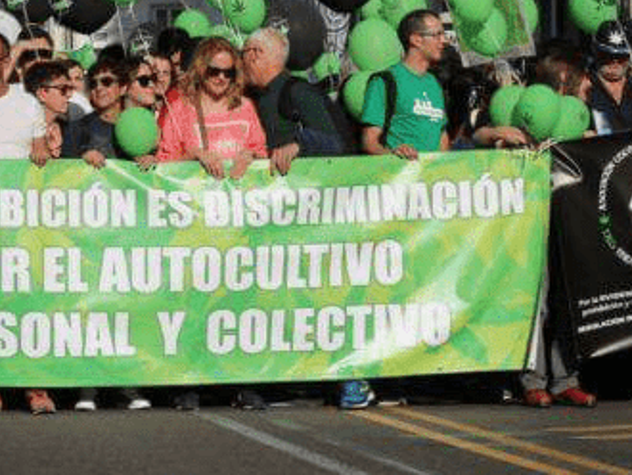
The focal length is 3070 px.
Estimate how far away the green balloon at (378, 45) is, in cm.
1585.2
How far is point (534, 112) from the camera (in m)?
14.031
